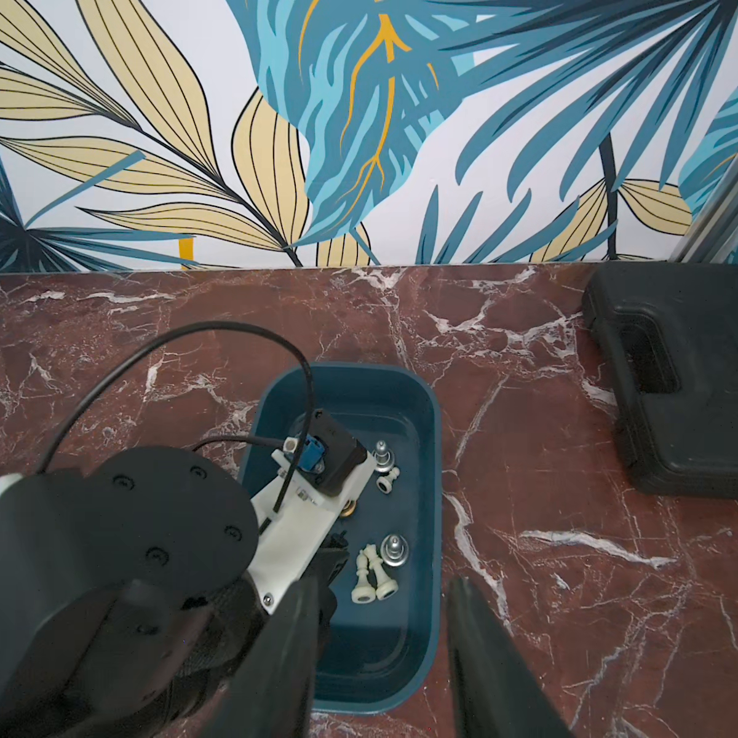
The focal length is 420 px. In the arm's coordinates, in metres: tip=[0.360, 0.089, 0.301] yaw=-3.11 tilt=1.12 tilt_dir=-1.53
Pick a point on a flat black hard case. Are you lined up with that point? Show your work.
Flat black hard case: at (724, 396)
Going straight down, the gripper lands at: (389, 672)
Gap right in the image: about 0.299 m
Gap up in the image: about 0.187 m
Image right, in the arm's axes = (cos(yaw), sin(yaw)) = (cos(-3.11), sin(-3.11)) = (-1.000, -0.032)
Image up, in the arm's axes = (-sin(yaw), cos(yaw)) = (0.032, -1.000)
Move = gap right * image right + gap up * image up = 0.299 * (-1.000, -0.032) + 0.187 * (0.032, -1.000) = (-0.293, -0.197) m
Target = tip + move = (0.360, 0.089) + (-0.293, -0.197) = (0.067, -0.108) m
Length of the move = sqrt((-0.293)^2 + (-0.197)^2) = 0.353 m
Lined up (within 0.02 m)? 0.353 >= 0.02, so no
